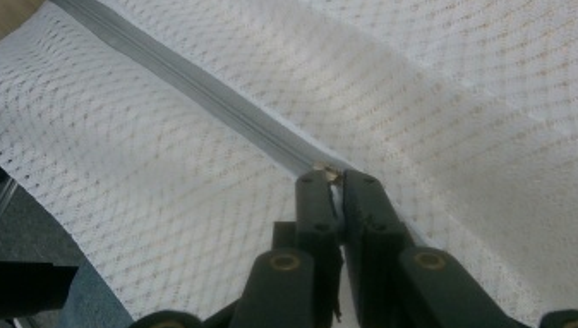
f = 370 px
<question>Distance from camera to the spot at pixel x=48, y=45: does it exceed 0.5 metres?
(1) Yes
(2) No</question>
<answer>(2) No</answer>
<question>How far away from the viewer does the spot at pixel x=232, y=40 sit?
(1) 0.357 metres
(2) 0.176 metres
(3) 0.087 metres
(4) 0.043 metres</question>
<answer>(2) 0.176 metres</answer>
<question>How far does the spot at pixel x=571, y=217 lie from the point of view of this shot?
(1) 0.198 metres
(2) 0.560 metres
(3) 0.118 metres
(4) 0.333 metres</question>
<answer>(3) 0.118 metres</answer>
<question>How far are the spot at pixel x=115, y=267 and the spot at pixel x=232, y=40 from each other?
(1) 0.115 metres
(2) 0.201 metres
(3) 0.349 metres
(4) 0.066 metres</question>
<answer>(1) 0.115 metres</answer>
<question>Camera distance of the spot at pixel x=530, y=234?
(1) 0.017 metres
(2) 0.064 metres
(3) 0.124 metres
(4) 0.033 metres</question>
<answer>(3) 0.124 metres</answer>
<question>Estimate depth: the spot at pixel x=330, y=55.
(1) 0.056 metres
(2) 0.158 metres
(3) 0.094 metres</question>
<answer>(2) 0.158 metres</answer>
